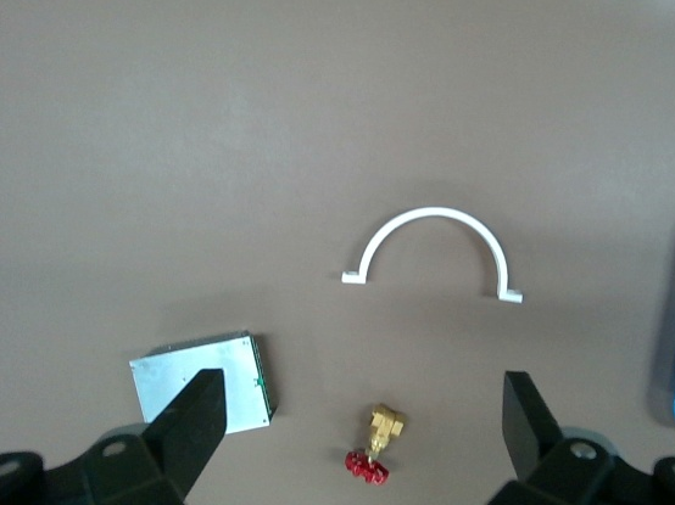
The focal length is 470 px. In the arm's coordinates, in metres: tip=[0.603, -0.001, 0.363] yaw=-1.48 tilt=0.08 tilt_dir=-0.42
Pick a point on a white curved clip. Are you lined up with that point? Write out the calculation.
White curved clip: pixel (358, 276)
Where the gripper would land: (373, 266)
Offset right in the picture ≈ -0.016 m
Offset up in the picture ≈ -0.008 m
Picture right, in the arm's axes = (cos(yaw), sin(yaw)) = (cos(-1.48), sin(-1.48)) = (0.091, -0.996)
Picture up, in the arm's axes = (-sin(yaw), cos(yaw)) = (0.996, 0.091)
Move = offset right × picture right + offset up × picture up = -0.016 × (0.091, -0.996) + (-0.008) × (0.996, 0.091) = (-0.009, 0.015) m
Goal = tip + move = (0.603, -0.001) + (-0.009, 0.015) = (0.594, 0.014) m
Distance to move = √((-0.009)² + 0.015²) = 0.017 m
Lined up (within 0.02 m)? 0.017 < 0.02, so yes
